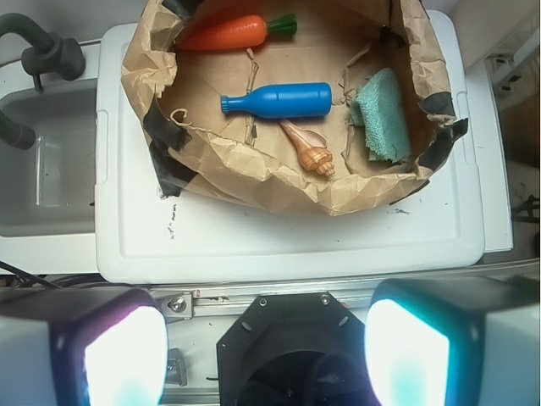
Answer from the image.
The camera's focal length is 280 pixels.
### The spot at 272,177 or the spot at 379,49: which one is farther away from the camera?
The spot at 379,49.

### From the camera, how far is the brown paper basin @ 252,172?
0.182 metres.

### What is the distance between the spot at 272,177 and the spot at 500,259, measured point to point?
0.289 metres.

